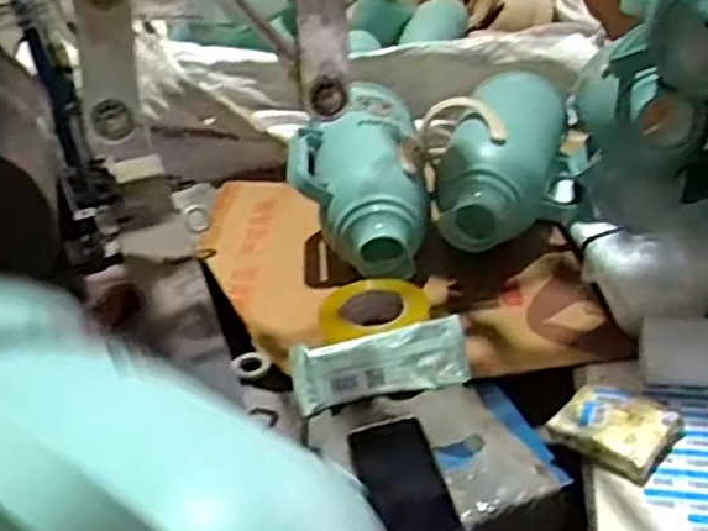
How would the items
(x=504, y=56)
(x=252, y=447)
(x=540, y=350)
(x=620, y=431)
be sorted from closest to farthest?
(x=252, y=447), (x=620, y=431), (x=540, y=350), (x=504, y=56)

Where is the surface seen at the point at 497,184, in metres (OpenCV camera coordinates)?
(0.181, -0.102, 1.050)

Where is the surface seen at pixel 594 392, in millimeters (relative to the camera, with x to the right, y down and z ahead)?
(240, 126, 821)

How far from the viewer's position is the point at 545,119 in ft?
4.106

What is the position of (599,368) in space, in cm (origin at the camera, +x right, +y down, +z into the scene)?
(26.7, 11.2, 89.5)

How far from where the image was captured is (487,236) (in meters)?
1.060

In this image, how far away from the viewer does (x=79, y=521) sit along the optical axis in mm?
265

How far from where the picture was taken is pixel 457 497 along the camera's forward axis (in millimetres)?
782

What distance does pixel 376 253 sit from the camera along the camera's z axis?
3.431ft

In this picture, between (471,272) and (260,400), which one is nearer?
(260,400)

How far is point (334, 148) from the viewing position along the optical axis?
1.186 meters

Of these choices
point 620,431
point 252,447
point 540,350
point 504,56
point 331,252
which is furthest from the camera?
point 504,56

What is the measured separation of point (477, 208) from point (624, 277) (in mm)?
206

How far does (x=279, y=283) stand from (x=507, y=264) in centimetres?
32.2

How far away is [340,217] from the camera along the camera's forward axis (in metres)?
1.061

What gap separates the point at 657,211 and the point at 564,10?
90.2 centimetres

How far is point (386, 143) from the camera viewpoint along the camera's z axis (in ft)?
3.717

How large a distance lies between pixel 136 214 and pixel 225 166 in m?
0.437

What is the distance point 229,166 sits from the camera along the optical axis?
150.4 cm

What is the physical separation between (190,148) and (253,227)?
29.9 centimetres

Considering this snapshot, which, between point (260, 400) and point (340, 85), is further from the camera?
point (260, 400)

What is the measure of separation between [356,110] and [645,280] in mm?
494

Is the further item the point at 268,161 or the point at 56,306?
the point at 268,161
